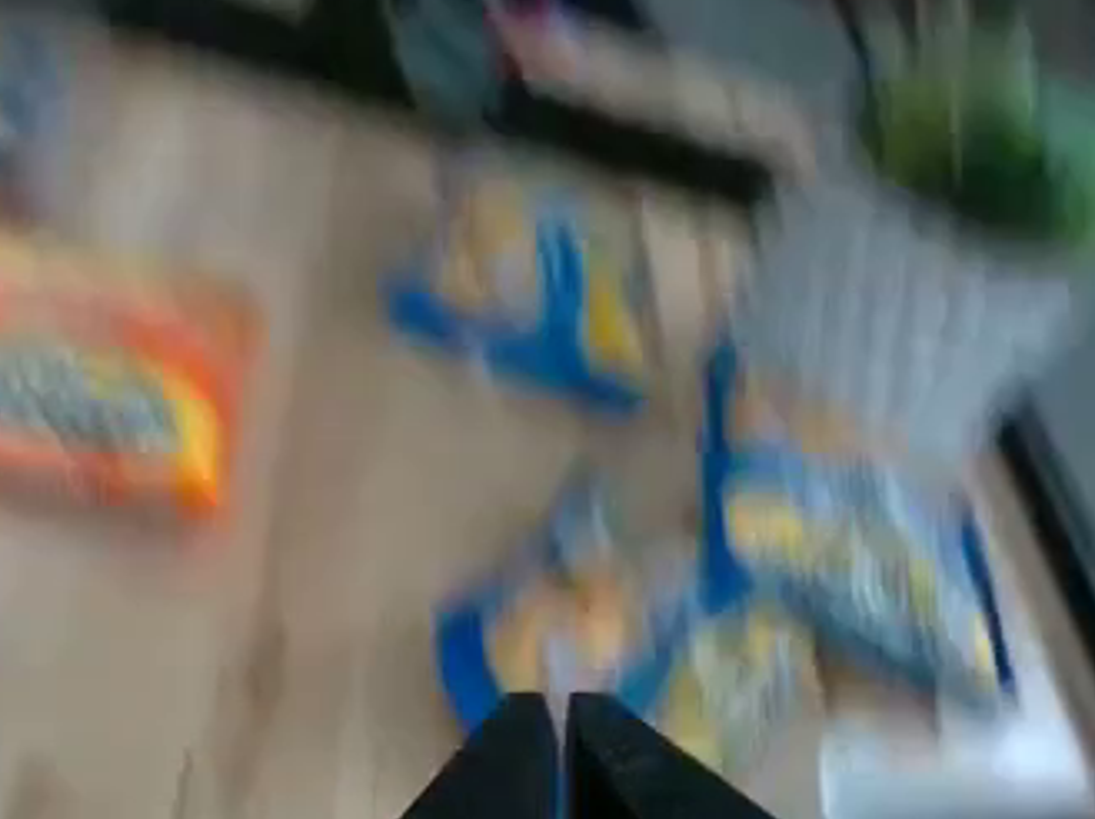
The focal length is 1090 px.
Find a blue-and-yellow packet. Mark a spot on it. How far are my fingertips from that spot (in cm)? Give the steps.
Where the fingertips would meet: pixel (578, 755), depth ≈ 10.9 cm
Blue-and-yellow packet: pixel (524, 294), depth ≈ 45.4 cm
Forward = object depth − fingertip depth = 45.4 − 10.9 = 34.5 cm
Right of the fingertips ≈ 1.1 cm
Down from the fingertips ≈ -13.3 cm
Distance = √(forward² + right² + down²) = √(34.5² + 1.1² + (-13.3)²) = 37.0 cm
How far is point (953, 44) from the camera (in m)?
0.405
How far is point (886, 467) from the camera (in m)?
0.442
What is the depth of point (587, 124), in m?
0.610
